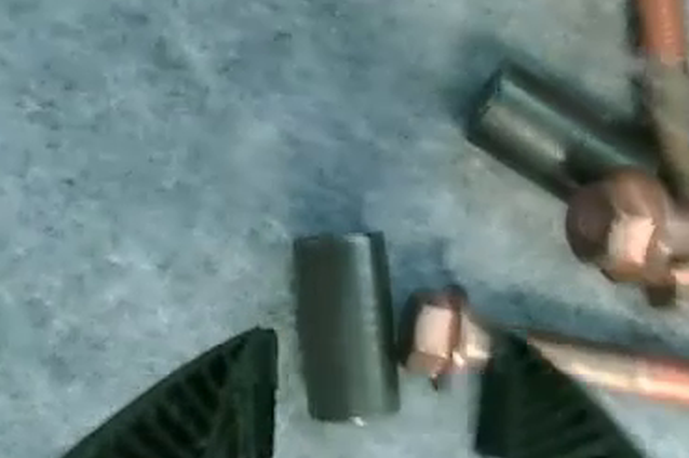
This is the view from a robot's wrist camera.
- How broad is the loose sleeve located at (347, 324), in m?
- 0.018 m wide.
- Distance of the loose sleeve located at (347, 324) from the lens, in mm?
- 154 mm, roughly.
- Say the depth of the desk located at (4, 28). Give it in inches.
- About 6.4 in.
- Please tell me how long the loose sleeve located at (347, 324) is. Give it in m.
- close to 0.034 m
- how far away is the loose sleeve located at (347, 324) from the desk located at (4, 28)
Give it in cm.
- I'd say 8.7 cm.
